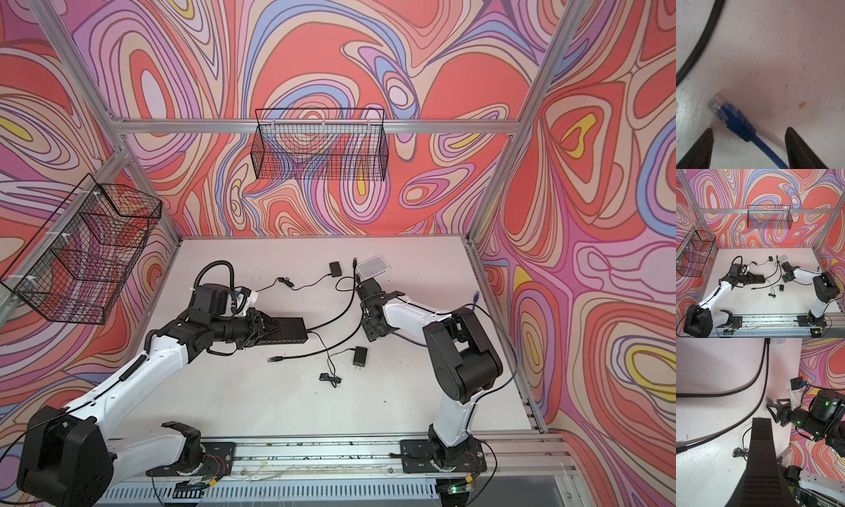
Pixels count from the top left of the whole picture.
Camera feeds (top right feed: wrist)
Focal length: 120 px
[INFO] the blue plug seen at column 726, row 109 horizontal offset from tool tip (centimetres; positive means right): -1.5
